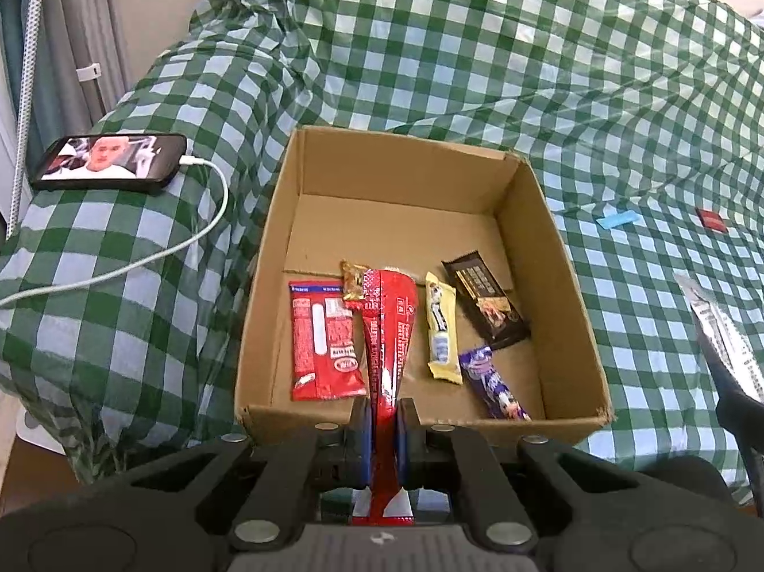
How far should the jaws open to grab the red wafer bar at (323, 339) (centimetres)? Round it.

For the red wafer bar at (323, 339), the width is 5 cm.

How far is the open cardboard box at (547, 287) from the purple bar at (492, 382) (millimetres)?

The distance separating the open cardboard box at (547, 287) and the purple bar at (492, 382) is roughly 115 mm.

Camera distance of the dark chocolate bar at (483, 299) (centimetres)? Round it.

Along the camera's viewing axis, the dark chocolate bar at (483, 299) is 43 cm out.

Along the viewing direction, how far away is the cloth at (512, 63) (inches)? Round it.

The distance from the camera to the cloth at (512, 63) is 24 in.

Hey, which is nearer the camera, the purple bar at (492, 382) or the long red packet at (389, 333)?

Comparing the purple bar at (492, 382) with the long red packet at (389, 333), the nearer to the camera is the long red packet.

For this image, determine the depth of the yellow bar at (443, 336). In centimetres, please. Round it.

The distance between the lens and the yellow bar at (443, 336) is 39 cm.

